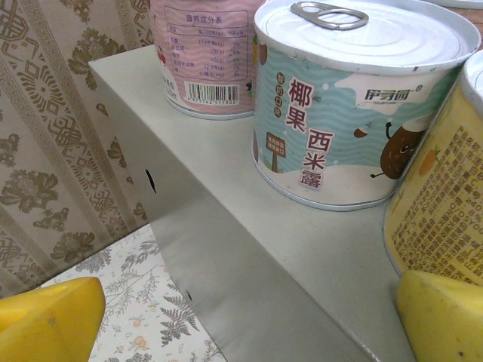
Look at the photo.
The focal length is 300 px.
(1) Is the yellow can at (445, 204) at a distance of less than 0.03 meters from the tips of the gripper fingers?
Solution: no
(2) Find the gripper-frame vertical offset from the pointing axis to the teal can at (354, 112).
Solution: up 0.051 meters
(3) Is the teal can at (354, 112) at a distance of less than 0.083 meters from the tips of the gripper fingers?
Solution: yes
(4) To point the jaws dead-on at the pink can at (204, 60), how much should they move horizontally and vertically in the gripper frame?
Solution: left 0.022 meters / up 0.062 meters
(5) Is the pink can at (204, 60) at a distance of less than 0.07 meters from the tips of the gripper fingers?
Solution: no
